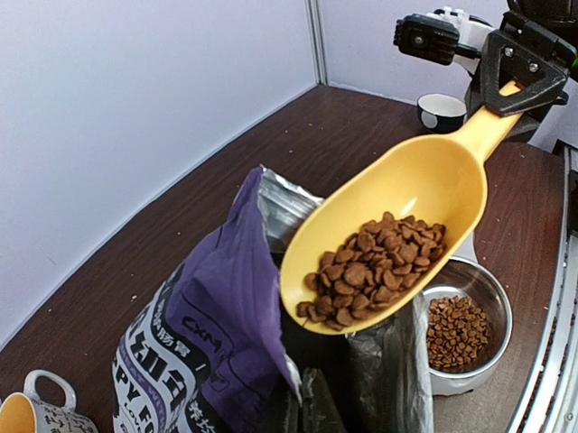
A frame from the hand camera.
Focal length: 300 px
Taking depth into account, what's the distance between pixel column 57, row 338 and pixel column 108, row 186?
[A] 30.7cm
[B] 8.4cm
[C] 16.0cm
[A]
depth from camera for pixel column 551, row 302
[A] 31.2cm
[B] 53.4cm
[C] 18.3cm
[A]
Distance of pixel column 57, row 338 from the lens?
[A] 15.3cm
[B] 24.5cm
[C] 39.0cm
[C]
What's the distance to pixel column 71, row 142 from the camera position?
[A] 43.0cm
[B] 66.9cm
[A]
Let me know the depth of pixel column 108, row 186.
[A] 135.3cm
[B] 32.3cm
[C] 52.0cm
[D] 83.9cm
[C]
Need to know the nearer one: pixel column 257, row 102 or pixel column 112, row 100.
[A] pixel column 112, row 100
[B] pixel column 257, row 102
[A]
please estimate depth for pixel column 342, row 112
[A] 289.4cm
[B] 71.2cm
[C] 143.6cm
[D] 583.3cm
[B]
